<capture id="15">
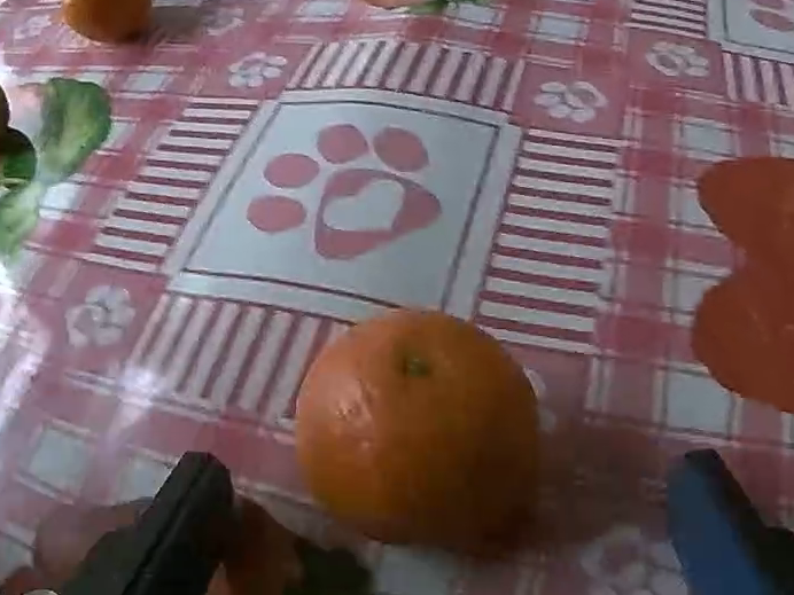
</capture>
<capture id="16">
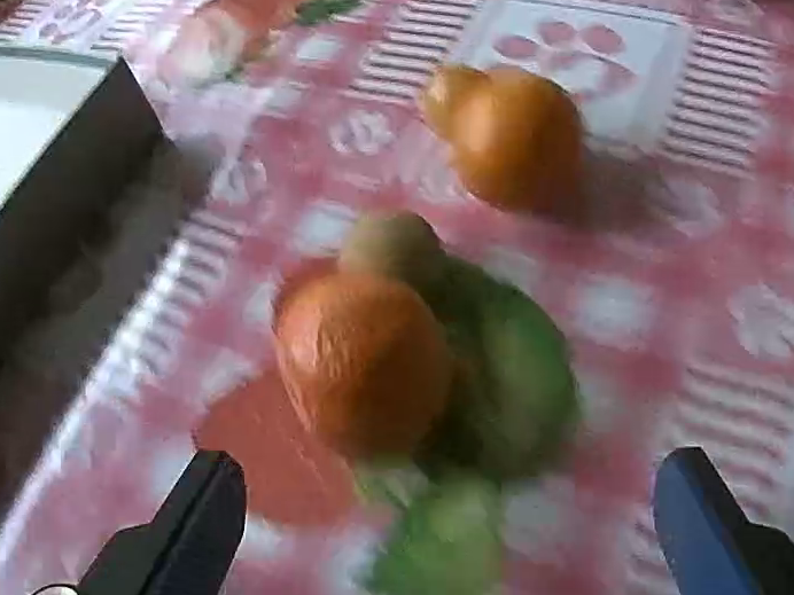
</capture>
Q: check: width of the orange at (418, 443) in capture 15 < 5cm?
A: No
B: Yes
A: B
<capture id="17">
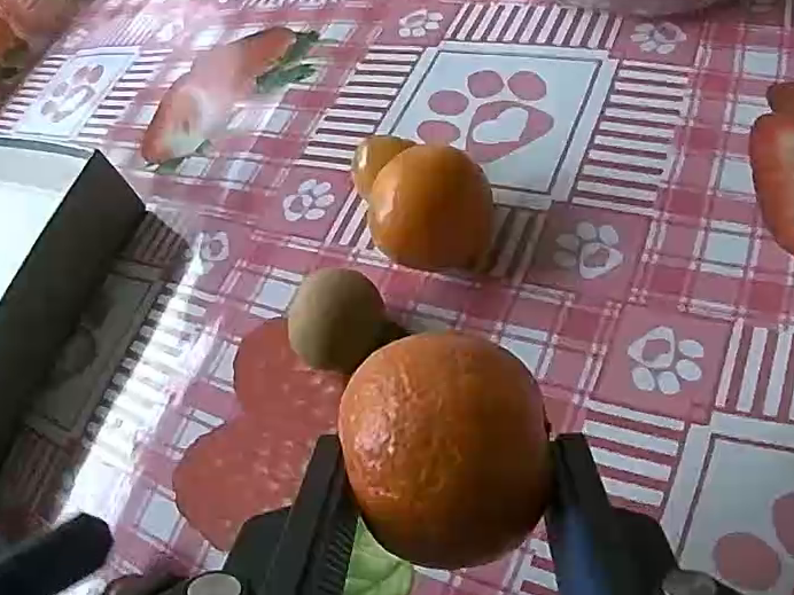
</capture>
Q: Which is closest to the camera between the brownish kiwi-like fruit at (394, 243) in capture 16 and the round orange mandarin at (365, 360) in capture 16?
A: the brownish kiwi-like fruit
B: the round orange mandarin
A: B
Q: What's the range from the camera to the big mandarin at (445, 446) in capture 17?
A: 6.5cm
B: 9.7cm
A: B
